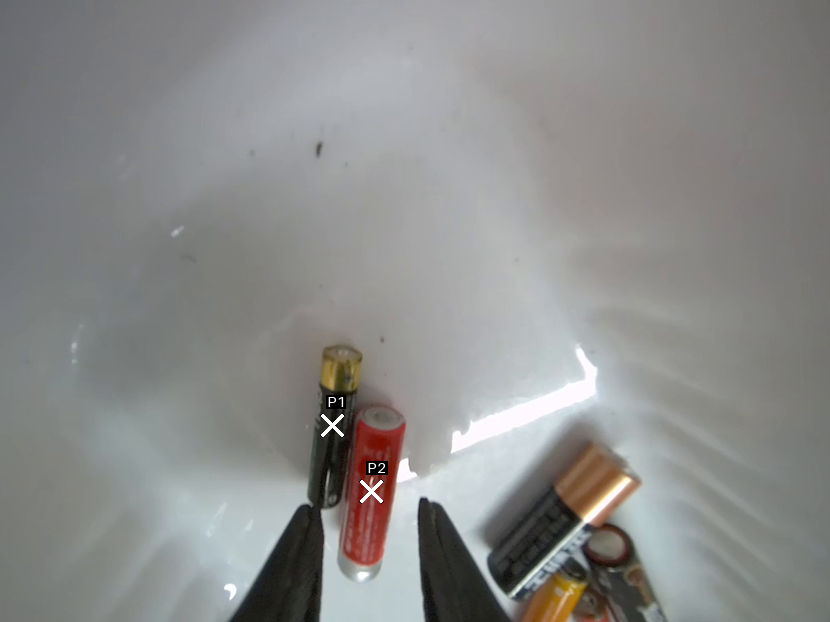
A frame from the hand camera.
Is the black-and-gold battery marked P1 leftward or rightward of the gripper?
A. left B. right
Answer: A
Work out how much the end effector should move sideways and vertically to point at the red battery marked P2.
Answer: left: 0 millimetres, up: 7 millimetres
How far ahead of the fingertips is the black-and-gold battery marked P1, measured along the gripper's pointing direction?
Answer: 12 millimetres
